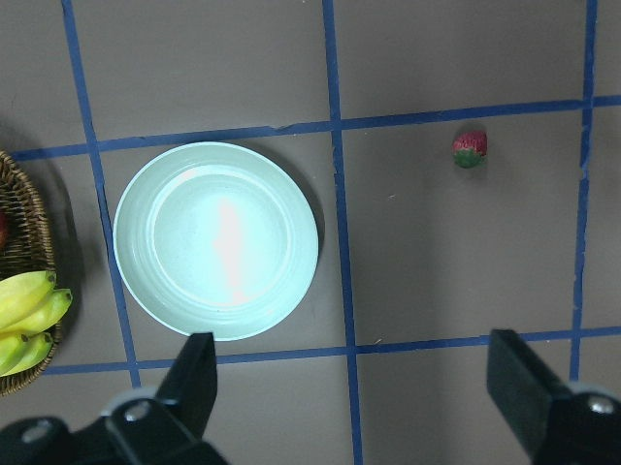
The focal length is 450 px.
The distance from the strawberry at <469, 145> to the plate at <216, 247> is 26 centimetres.
The breadth of the plate is about 20 centimetres.
Side to side, the width of the strawberry at <469, 145> is about 3 centimetres.
The camera is separated from the strawberry at <469, 145> by 41 centimetres.
